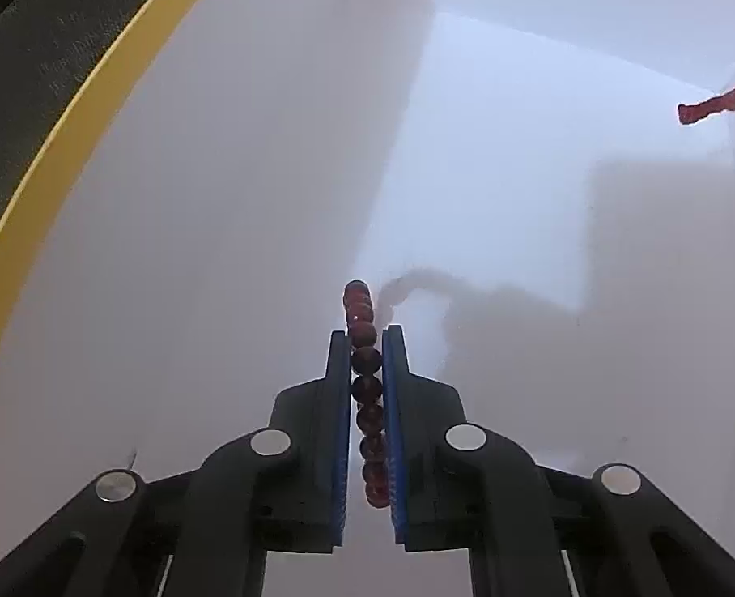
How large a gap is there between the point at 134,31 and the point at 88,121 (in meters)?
0.027

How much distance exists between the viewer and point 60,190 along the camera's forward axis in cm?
9.8

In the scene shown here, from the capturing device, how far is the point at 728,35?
0.179 metres

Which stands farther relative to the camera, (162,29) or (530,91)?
(530,91)

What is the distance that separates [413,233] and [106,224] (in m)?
0.119

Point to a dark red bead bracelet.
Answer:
[365,382]

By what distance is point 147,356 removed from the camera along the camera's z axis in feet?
0.532

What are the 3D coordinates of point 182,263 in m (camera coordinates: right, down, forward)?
(-0.066, -0.011, 0.169)

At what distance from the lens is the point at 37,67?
241mm

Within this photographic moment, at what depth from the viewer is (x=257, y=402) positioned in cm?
17.7

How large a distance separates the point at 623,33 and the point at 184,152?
0.225 m

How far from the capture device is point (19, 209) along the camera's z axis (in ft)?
0.285

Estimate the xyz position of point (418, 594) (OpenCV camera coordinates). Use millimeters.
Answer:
(18, 108, 155)

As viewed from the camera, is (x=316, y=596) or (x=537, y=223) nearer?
(x=316, y=596)

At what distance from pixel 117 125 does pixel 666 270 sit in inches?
8.49

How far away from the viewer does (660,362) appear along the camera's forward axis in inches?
7.06

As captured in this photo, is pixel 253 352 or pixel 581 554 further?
pixel 253 352

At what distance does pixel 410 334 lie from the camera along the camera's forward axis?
186 millimetres
